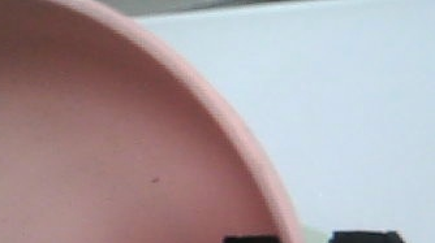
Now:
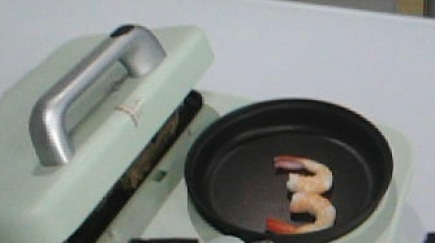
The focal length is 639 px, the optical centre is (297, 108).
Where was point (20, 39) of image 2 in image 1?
out of view
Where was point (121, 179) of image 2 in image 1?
out of view
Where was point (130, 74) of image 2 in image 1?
out of view
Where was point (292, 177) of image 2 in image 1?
out of view
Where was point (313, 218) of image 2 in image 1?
out of view
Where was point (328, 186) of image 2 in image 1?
out of view
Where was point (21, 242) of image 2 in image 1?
out of view
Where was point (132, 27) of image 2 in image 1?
out of view
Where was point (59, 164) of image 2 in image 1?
out of view
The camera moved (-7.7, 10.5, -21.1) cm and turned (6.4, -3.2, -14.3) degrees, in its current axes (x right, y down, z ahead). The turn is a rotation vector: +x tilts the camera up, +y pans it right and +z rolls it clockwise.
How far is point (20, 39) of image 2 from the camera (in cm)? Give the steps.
In image 1: out of view, so can't triangulate
Depth ~ 83.3 cm
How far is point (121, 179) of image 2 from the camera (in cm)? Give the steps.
In image 1: out of view, so can't triangulate
Depth ~ 50.6 cm
